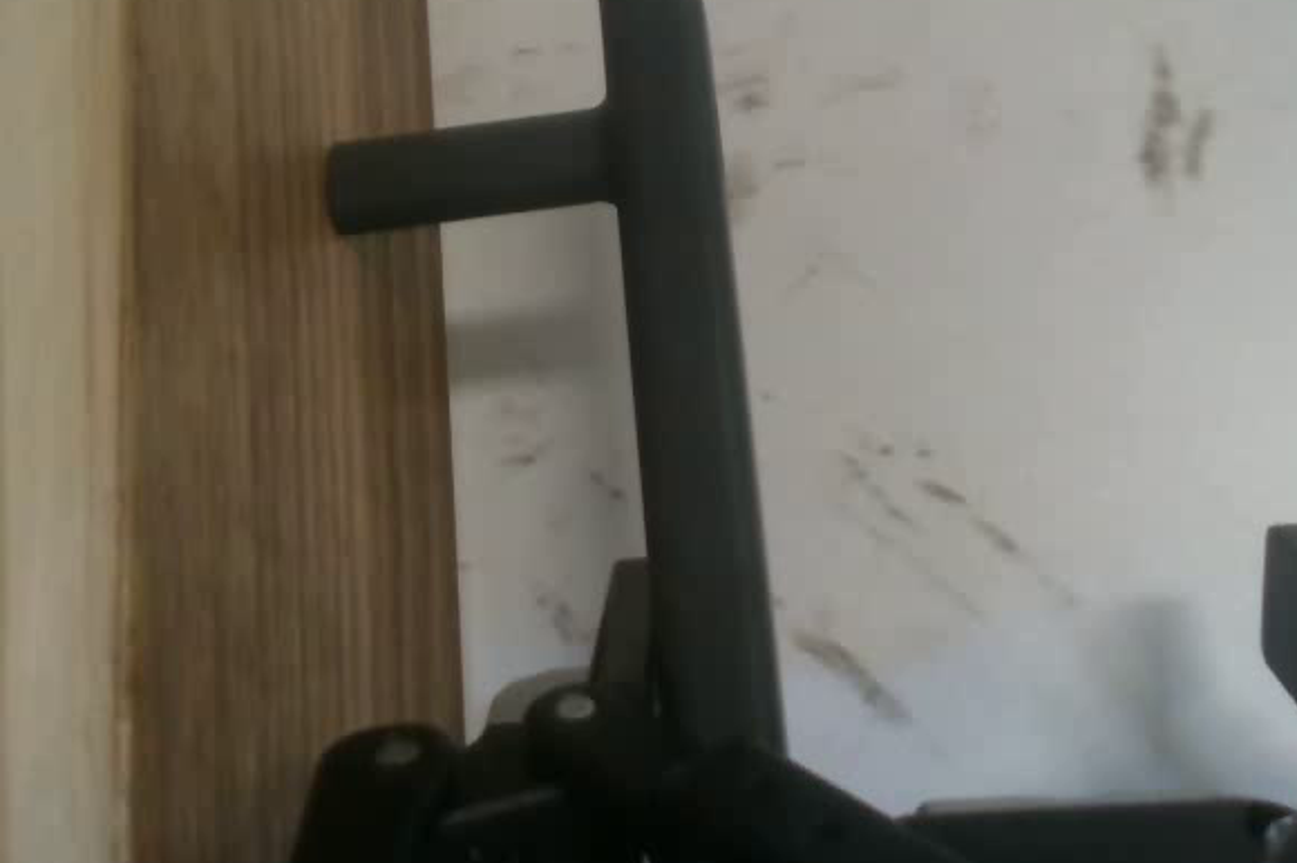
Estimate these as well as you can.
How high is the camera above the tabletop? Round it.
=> 24 cm
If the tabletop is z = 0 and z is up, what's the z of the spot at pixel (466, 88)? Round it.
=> 0 cm
